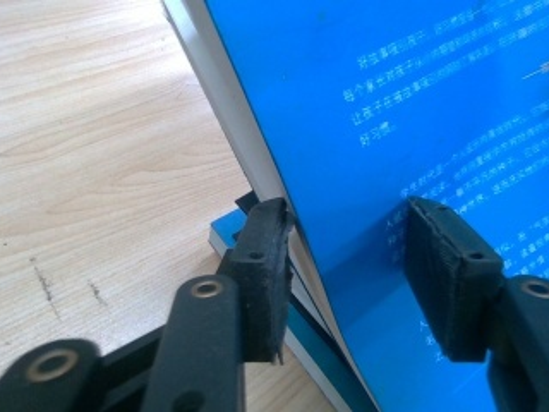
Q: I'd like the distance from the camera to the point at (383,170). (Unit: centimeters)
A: 9.4 cm.
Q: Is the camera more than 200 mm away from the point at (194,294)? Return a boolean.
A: False
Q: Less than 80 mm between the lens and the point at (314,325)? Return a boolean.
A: False
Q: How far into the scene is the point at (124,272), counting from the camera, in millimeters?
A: 232 mm.
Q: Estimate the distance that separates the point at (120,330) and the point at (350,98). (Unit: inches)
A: 7.4 in.
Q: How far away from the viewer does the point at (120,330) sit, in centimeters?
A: 21.5 cm.
